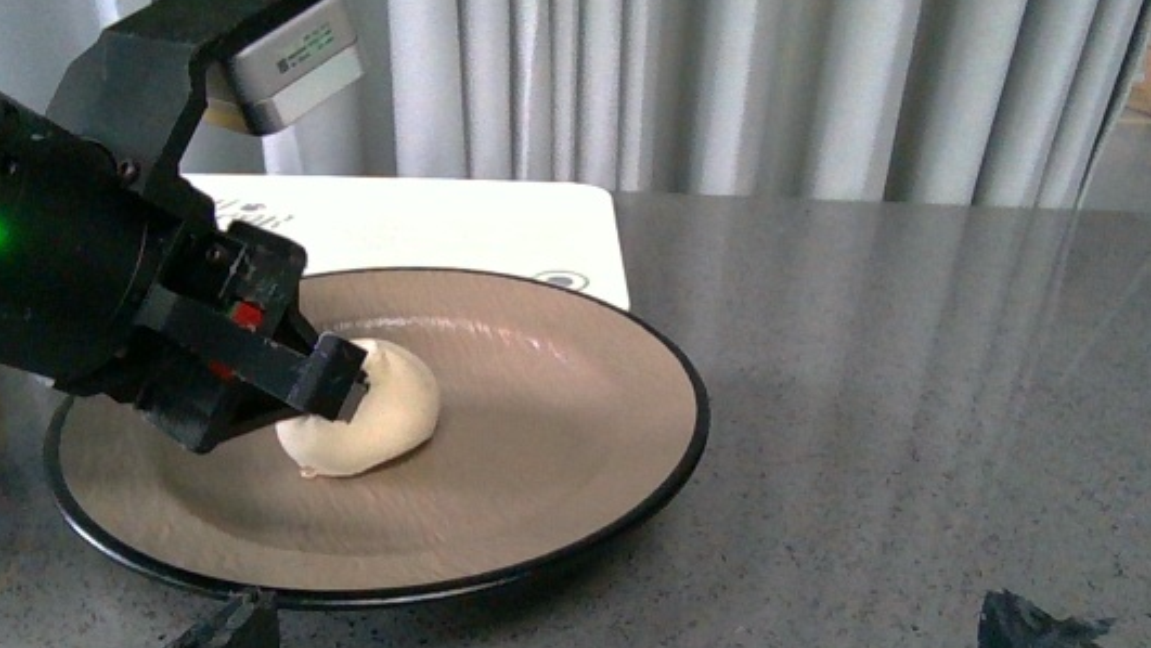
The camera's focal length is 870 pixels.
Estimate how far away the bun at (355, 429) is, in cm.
30.4
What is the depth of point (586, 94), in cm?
66.9
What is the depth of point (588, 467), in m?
0.296
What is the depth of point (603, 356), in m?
0.348
